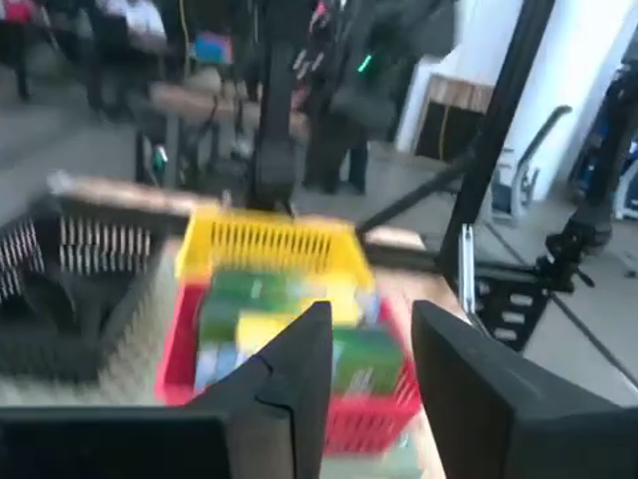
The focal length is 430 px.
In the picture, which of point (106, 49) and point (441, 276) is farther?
point (106, 49)

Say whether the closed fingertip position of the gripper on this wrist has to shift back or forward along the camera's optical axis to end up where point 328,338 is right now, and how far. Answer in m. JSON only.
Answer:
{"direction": "back", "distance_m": 0.021}

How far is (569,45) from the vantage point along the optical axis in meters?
3.247

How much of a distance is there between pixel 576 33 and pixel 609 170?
3.196m

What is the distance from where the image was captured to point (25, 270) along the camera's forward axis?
347mm

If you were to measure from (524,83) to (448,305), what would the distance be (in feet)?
1.244

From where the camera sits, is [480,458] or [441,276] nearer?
[480,458]

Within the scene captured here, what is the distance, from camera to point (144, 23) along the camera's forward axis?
3.749 metres

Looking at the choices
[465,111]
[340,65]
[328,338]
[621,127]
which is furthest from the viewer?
[465,111]

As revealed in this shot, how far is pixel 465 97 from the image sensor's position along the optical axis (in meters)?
4.369

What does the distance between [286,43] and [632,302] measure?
3342 mm

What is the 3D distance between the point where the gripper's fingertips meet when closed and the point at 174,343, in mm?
172

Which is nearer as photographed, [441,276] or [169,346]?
[169,346]

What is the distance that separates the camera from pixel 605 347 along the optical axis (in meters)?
2.359

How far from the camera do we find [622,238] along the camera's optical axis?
13.110 feet

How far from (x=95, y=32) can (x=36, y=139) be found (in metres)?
1.137

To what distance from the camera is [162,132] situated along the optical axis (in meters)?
2.587

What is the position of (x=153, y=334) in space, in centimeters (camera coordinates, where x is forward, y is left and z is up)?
(33.4, 12.7, -7.3)

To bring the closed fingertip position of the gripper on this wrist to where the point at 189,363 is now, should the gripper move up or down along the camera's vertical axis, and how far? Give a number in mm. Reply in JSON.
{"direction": "down", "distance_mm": 51}

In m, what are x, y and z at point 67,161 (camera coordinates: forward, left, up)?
(3.145, 1.802, 0.556)

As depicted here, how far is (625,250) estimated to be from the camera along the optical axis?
3729 millimetres

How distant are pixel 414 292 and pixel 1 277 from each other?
58.5 centimetres

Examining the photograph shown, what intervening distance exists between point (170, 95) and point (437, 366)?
2092 mm

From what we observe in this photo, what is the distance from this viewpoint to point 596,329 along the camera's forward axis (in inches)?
99.58

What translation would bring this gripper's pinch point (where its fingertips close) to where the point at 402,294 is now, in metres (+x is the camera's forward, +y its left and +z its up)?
(0.623, -0.128, -0.074)

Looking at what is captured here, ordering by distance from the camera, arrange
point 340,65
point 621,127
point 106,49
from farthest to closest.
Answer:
point 106,49
point 621,127
point 340,65

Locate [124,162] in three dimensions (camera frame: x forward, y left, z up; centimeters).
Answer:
(333.6, 148.0, 58.1)
